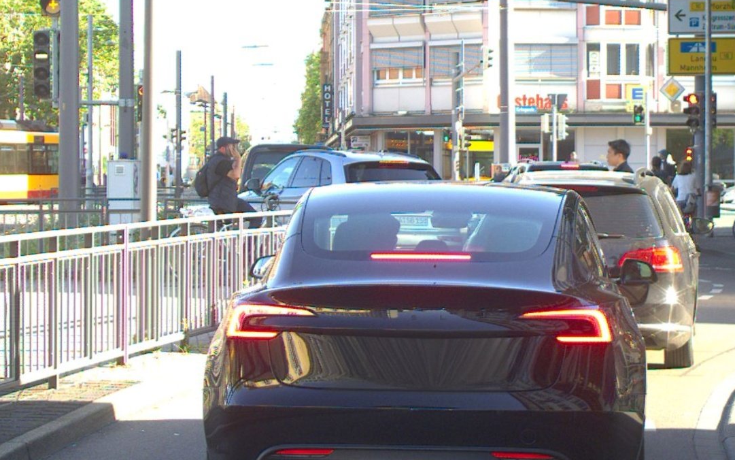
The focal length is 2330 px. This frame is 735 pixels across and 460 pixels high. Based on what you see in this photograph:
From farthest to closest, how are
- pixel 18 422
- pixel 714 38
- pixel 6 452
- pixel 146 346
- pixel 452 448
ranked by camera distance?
pixel 714 38, pixel 146 346, pixel 18 422, pixel 6 452, pixel 452 448

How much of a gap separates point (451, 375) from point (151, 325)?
7028 millimetres

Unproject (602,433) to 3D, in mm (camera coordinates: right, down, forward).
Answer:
(907, 777, 8989)

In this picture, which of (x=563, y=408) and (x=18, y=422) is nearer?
(x=563, y=408)

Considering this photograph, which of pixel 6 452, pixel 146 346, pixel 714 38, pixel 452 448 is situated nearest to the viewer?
pixel 452 448

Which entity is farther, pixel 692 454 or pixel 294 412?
pixel 692 454

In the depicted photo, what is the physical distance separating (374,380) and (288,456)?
445 millimetres

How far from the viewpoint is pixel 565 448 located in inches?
352

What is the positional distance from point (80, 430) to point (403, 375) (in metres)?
3.74

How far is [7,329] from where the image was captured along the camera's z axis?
13.0 meters

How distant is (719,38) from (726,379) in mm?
36848

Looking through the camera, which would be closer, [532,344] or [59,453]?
[532,344]

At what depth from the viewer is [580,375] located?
9.04 meters

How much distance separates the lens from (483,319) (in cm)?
901

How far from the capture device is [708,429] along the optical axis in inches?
533

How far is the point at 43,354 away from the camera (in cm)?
1362

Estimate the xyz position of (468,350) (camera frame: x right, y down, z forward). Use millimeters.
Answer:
(385, 461, 8945)

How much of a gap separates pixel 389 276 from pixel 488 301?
0.40m

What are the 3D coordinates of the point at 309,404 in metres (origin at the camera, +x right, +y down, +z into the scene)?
(-0.23, 0.68, 9.16)

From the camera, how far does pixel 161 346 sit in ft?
51.9

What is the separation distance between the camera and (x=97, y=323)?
1458cm

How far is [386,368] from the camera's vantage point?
9.04m

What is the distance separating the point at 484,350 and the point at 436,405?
298 millimetres
